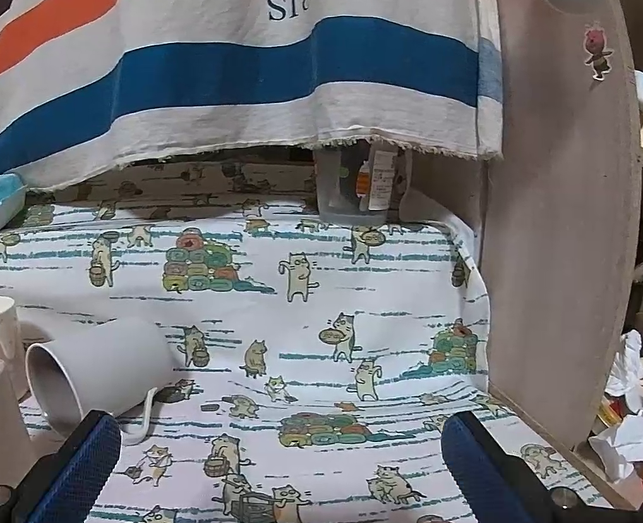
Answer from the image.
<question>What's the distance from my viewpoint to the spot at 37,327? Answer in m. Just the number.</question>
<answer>0.341</answer>
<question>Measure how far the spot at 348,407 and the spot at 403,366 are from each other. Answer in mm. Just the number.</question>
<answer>93</answer>
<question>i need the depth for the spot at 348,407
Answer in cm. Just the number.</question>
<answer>36.6</answer>
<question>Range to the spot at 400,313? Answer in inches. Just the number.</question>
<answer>16.5</answer>
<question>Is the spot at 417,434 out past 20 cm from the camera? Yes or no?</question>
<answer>yes</answer>
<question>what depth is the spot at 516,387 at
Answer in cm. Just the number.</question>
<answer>34.3</answer>
